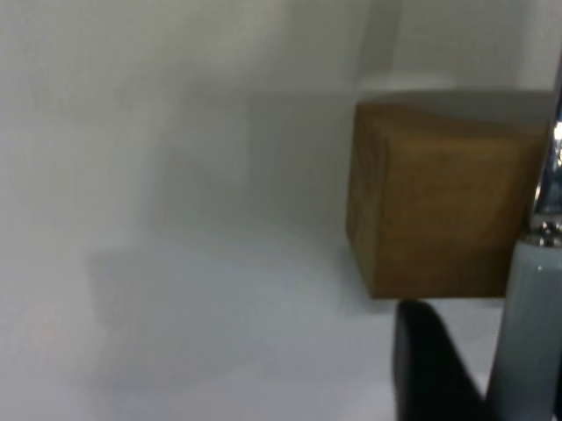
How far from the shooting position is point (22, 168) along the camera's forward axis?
132 millimetres

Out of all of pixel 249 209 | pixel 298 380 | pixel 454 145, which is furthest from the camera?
pixel 298 380

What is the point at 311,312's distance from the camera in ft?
0.500

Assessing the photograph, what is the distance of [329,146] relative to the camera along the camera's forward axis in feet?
0.430

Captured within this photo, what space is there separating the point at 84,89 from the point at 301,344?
9.0 centimetres

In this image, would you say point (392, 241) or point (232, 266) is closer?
point (392, 241)

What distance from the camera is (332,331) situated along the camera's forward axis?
0.153m

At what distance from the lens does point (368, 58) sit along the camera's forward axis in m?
0.122

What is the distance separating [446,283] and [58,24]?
0.099m

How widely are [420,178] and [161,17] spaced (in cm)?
6.9

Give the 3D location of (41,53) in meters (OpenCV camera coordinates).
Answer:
(-0.055, -0.037, 0.122)

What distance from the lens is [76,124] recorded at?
0.421ft

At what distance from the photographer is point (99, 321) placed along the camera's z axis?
0.493ft

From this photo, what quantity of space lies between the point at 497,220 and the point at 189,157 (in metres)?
0.074

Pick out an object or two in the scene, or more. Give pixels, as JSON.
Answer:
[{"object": "spoon", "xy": [530, 324]}]

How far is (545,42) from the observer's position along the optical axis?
0.398ft

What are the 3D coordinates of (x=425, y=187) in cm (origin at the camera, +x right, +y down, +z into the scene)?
(2.3, -0.5, 9.1)

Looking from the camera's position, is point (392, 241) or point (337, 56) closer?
point (392, 241)
